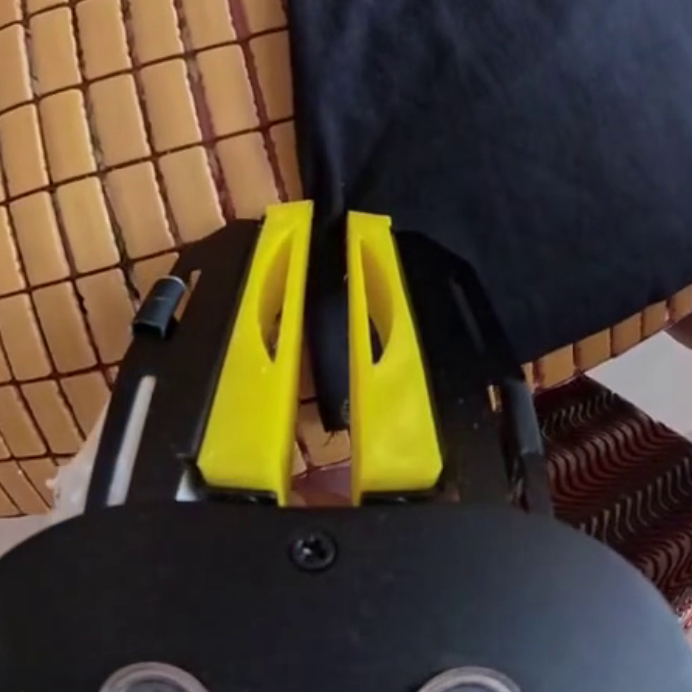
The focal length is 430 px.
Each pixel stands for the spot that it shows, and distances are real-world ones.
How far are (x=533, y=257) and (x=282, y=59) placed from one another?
15.5cm

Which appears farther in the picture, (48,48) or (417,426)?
(48,48)

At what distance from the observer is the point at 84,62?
14.5cm

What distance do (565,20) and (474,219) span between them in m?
0.124

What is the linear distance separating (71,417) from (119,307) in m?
0.066

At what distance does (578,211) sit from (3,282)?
0.956 ft

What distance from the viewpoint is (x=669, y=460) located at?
447 millimetres

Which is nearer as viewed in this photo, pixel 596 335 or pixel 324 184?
pixel 324 184

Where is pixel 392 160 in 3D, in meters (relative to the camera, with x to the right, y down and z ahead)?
(0.021, -0.081, 0.180)

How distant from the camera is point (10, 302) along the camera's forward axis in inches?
6.83

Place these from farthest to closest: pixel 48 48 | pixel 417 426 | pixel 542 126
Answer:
1. pixel 542 126
2. pixel 48 48
3. pixel 417 426

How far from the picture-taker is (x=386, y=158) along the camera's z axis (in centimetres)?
17.9

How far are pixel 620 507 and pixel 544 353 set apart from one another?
350mm

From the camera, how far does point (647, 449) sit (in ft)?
1.568

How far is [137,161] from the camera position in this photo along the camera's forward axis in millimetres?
166

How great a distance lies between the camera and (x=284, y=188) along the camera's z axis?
0.592 ft

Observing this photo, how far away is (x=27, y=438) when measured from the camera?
198mm

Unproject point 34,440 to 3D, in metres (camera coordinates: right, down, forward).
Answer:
(-0.160, 0.061, 0.199)

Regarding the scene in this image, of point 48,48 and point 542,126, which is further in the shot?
point 542,126

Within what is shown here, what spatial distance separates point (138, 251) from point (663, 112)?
299 millimetres

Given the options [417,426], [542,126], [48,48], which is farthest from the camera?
[542,126]

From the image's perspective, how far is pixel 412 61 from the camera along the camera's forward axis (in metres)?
0.166

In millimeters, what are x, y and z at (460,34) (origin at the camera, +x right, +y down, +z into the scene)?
(57, -142, 164)
